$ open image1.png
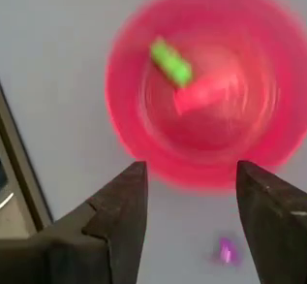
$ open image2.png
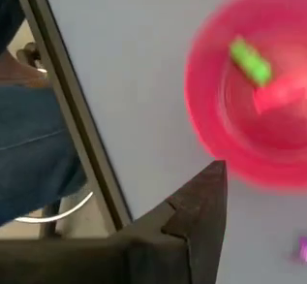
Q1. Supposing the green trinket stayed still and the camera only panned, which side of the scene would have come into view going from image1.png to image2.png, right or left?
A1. left

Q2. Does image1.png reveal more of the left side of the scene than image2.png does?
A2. no

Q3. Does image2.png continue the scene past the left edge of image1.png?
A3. yes

